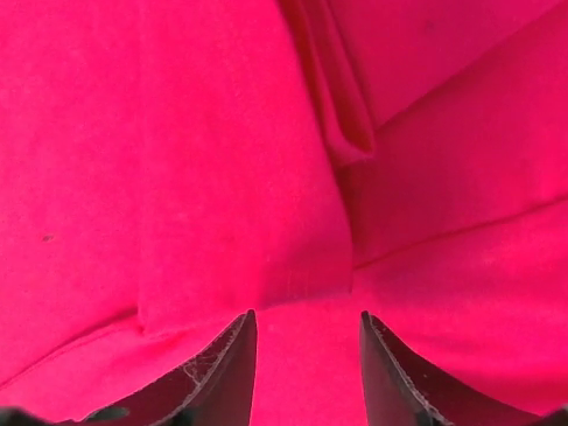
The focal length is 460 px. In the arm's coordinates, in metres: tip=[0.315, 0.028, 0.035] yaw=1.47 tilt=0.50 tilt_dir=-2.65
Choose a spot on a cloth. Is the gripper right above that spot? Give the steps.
Cloth: at (448, 159)
Where the gripper would land: (324, 294)
Gap right in the image ≈ 0.038 m
Gap up in the image ≈ 0.052 m
Image right, in the arm's axes = (cos(yaw), sin(yaw)) = (cos(1.47), sin(1.47)) = (0.101, 0.995)
Image up, in the arm's axes = (-sin(yaw), cos(yaw)) = (-0.995, 0.101)
Move = gap right × image right + gap up × image up = 0.038 × (0.101, 0.995) + 0.052 × (-0.995, 0.101) = (-0.048, 0.043) m
Goal = tip + move = (0.315, 0.028) + (-0.048, 0.043) = (0.267, 0.071) m
Distance to move = √((-0.048)² + 0.043²) = 0.064 m
Lined up (within 0.02 m)? 0.064 ≥ 0.02, so no
